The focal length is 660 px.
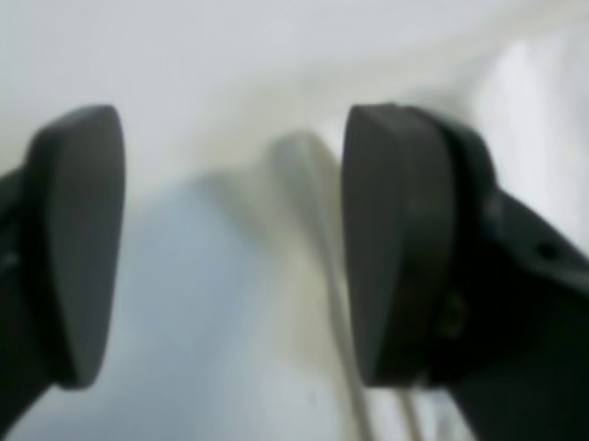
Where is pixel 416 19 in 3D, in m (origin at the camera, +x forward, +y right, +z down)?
(0.151, 0.028, -0.046)

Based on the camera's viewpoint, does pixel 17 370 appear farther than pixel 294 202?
No

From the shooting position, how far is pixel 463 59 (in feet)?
0.494

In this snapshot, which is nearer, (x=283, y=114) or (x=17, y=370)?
(x=17, y=370)

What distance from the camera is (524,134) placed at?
15.0cm

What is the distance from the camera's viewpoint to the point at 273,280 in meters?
0.155

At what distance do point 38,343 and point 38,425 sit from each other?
0.275 ft

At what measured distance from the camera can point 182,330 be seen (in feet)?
0.513

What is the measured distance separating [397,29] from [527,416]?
9.8 centimetres

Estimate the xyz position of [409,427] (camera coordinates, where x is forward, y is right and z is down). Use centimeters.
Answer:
(15.3, 2.5, 4.6)

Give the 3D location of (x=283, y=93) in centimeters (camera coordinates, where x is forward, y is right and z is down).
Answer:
(15.4, -0.3, -3.0)

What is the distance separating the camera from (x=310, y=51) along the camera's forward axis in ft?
0.502

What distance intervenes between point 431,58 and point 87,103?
0.271 feet

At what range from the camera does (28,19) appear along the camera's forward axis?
0.158 metres

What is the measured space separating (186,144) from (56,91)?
0.036m

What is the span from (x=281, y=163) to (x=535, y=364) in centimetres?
8.6

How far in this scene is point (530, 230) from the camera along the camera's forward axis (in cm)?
8.6

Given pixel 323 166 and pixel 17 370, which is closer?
pixel 17 370

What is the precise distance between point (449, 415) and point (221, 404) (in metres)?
0.052

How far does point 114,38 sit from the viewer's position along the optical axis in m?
0.157

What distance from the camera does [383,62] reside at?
0.498 feet
